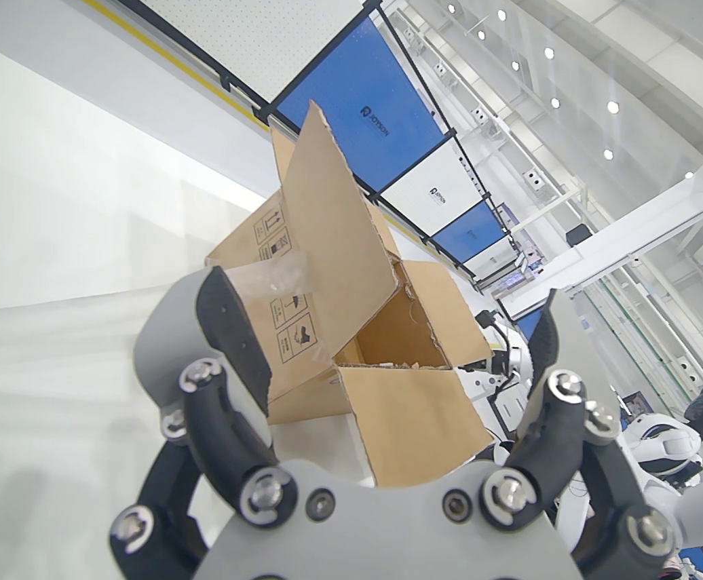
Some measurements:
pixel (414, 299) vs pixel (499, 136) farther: Pixel (499, 136).
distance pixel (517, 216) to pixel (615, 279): 8.1 ft.
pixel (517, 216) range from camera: 21.2 ft.
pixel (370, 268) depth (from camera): 0.8 ft.
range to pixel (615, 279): 20.2 ft.
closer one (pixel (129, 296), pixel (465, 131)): Pixel (129, 296).
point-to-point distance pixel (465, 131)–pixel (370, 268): 25.6 ft.
